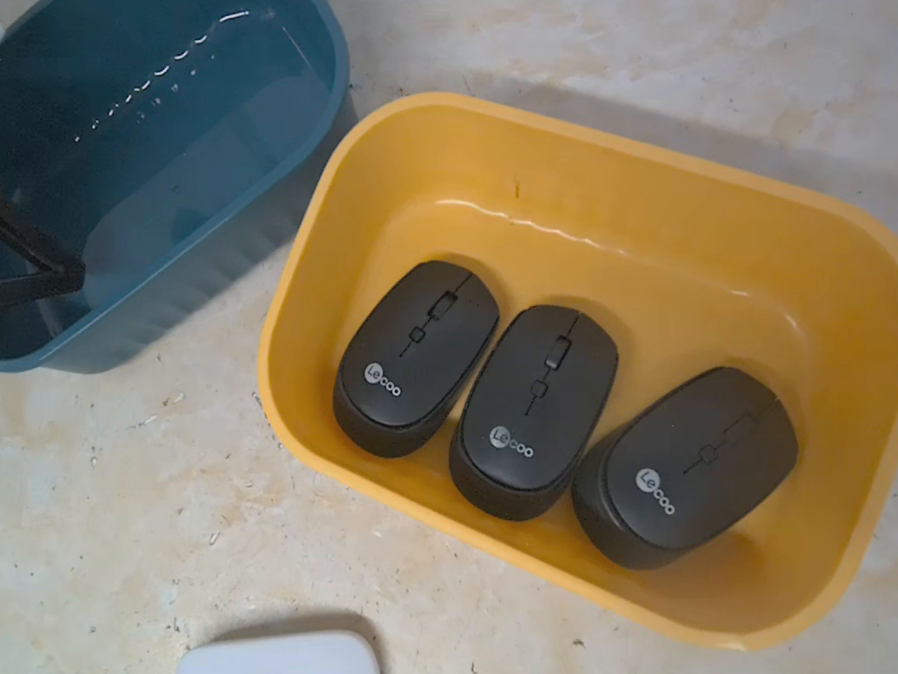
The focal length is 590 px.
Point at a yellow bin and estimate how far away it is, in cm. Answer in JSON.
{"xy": [725, 267], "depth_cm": 27.1}
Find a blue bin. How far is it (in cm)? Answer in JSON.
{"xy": [156, 115], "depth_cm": 35.4}
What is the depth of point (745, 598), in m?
0.231
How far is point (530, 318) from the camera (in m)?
0.275
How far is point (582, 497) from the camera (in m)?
0.261
